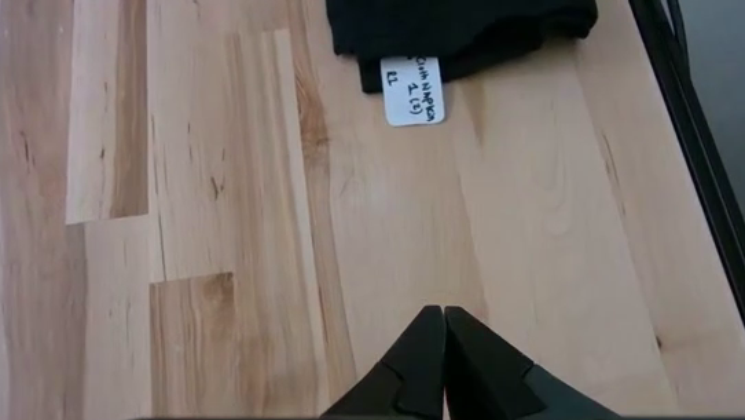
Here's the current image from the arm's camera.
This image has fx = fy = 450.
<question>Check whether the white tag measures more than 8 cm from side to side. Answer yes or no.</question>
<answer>No</answer>
